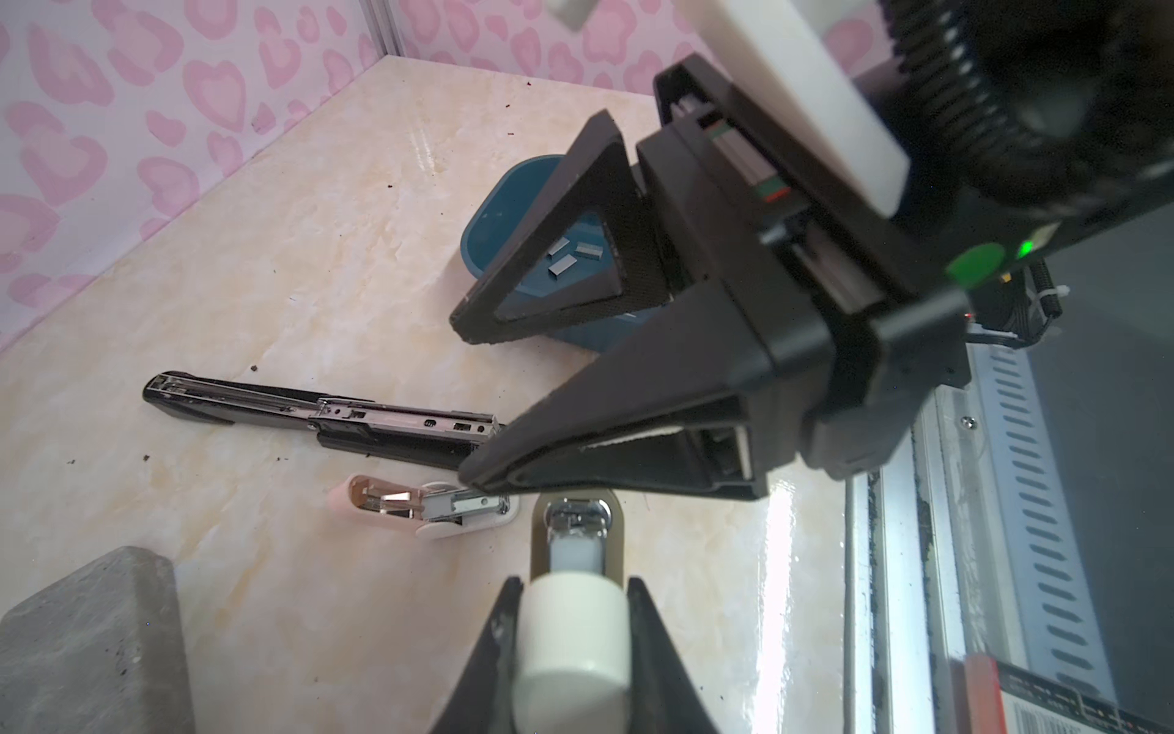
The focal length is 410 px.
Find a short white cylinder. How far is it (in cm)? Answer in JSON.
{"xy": [572, 674], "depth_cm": 6.5}
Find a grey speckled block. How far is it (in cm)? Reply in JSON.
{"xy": [92, 640], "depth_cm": 21.9}
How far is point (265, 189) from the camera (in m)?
0.488
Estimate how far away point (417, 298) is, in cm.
38.8
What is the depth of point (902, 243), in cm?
6.6
